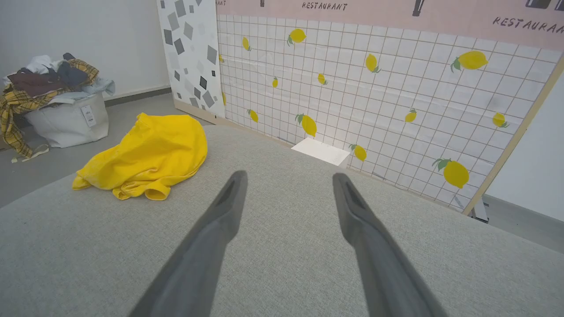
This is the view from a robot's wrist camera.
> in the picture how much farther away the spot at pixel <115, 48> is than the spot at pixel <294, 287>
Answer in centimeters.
Approximately 128.9 centimeters
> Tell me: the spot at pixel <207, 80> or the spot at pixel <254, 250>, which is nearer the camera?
The spot at pixel <254, 250>
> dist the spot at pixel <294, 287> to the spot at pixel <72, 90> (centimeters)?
Approximately 142.4 centimeters
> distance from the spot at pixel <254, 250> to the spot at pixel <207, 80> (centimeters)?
Approximately 123.6 centimeters
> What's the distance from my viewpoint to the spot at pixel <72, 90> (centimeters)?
Approximately 104.8 centimeters
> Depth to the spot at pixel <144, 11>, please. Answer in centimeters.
Approximately 155.2 centimeters
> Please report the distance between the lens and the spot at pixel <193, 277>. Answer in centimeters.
Approximately 6.1 centimeters
